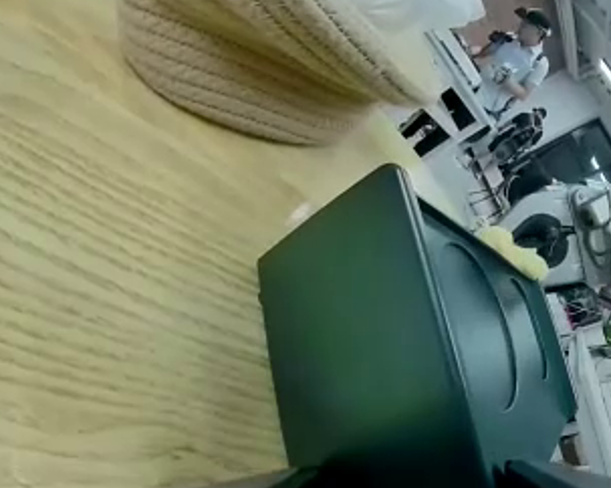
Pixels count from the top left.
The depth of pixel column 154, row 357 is 10.2 centimetres.
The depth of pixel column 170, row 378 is 10.1 centimetres.
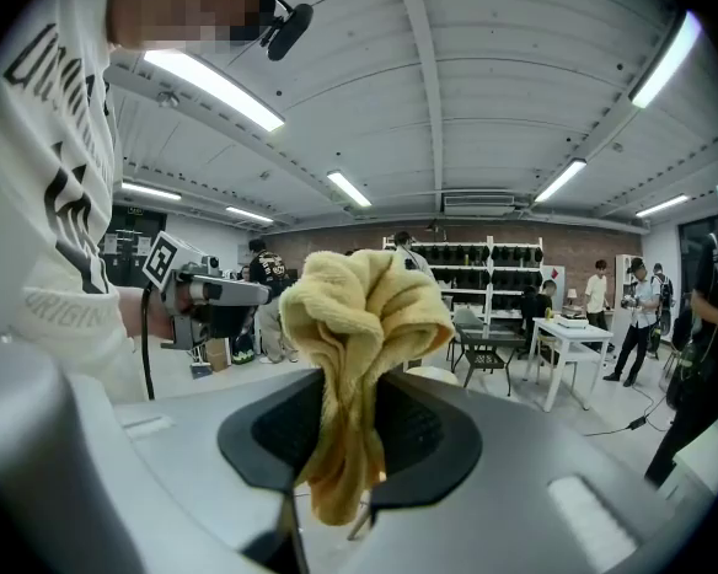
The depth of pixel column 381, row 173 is 276.2 centimetres.
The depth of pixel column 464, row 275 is 319.8 centimetres.
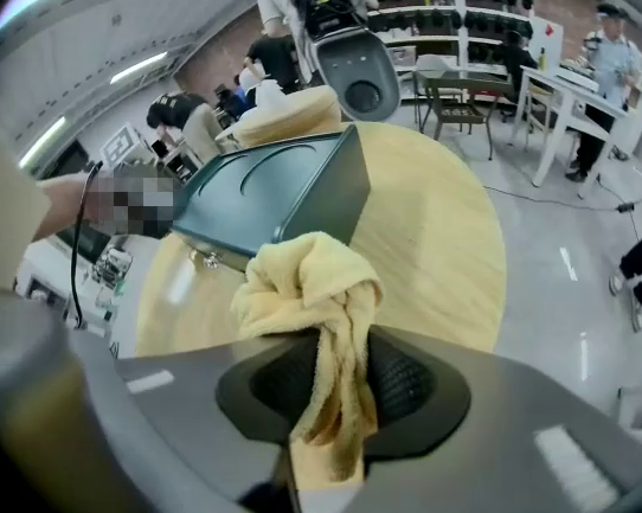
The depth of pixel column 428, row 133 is 143.7 centimetres.
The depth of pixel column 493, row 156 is 99.9 centimetres.
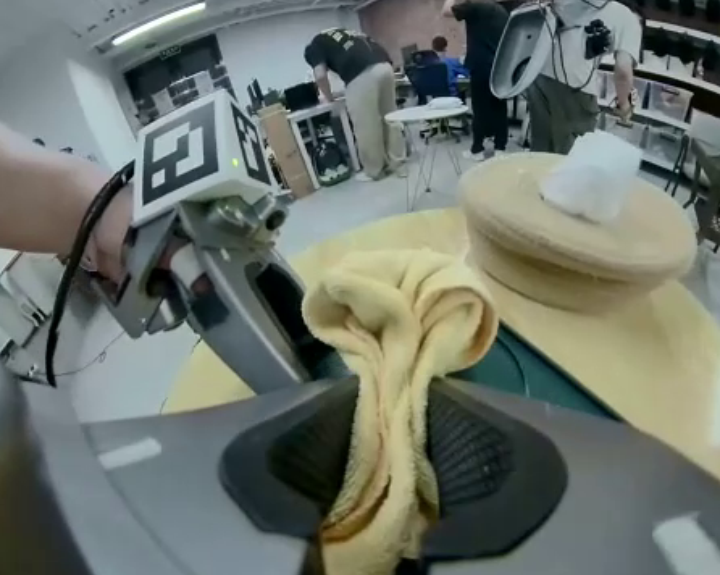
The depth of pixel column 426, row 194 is 185.8 centimetres.
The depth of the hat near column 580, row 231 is 12.8 centimetres.
